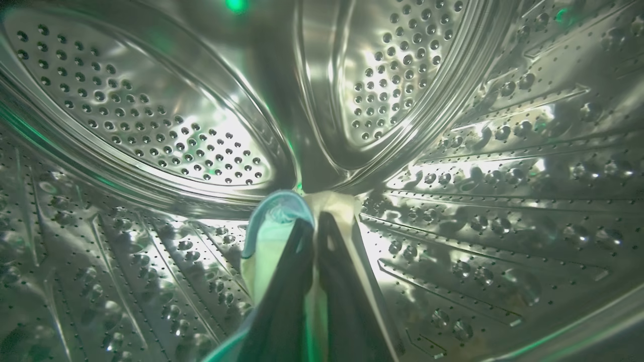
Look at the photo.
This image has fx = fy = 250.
Please tell me the depth of point x=470, y=107 as seen from the camera.
0.227 m

What is the range offset of point x=453, y=37 behind point x=581, y=51?
0.075 m

I'd like to know which is nearer the camera: point x=443, y=88 or point x=524, y=74.
point x=524, y=74

Point x=584, y=72 and point x=454, y=108: which is further from the camera?
point x=454, y=108

If I drew a straight line from point x=453, y=37 to point x=443, y=88, how long would it be?
0.046 m

Between point x=470, y=107 and point x=581, y=51, what's the distance?
0.085 m

